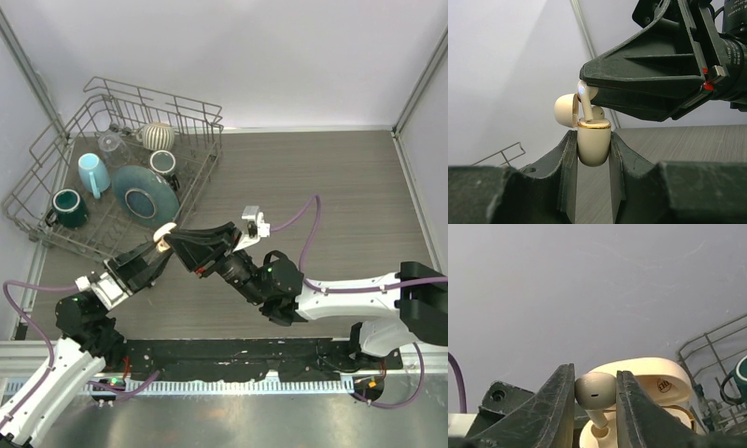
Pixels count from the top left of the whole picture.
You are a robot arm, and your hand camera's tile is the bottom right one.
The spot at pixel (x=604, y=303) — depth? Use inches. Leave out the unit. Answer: 25.7
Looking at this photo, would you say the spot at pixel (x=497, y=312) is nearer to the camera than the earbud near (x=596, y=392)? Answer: No
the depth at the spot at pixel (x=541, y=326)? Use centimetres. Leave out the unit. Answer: 64.2
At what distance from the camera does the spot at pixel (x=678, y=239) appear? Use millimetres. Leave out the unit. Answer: 662
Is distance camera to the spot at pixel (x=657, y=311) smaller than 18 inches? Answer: No
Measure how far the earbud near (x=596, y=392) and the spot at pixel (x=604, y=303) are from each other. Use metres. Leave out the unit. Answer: 0.518
